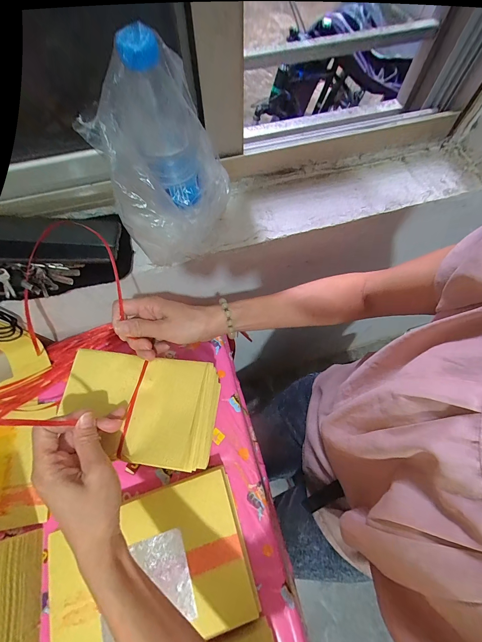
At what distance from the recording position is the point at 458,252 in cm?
26.1

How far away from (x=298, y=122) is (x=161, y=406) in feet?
1.89

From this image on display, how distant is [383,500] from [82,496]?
26.0 centimetres

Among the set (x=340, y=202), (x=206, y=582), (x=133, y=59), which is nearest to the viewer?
(x=133, y=59)

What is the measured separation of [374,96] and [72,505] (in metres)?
2.05

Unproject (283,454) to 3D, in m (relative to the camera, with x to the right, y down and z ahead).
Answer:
(0.090, 0.279, 0.592)

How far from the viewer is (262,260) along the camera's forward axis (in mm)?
467

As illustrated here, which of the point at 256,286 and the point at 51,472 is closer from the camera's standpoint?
the point at 51,472

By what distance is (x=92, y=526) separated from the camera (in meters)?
0.24

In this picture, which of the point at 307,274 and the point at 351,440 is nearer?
the point at 351,440

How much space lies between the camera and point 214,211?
0.36 m

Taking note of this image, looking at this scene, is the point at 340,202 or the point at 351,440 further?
the point at 340,202

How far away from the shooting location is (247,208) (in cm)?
44.8

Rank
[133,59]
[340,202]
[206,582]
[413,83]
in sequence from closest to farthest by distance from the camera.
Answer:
[133,59] < [206,582] < [340,202] < [413,83]

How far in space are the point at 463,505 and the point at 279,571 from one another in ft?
0.98

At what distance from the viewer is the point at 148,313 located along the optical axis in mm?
337

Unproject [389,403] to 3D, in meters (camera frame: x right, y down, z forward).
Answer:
(0.130, 0.073, 0.249)

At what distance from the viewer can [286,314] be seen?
1.243 ft

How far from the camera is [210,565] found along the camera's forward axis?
347mm

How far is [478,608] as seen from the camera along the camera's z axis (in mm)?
165

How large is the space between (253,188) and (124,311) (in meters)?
0.28

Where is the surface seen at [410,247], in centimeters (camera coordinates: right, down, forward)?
(32.7, -14.2, 54.8)

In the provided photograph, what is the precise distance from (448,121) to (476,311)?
40.1 cm
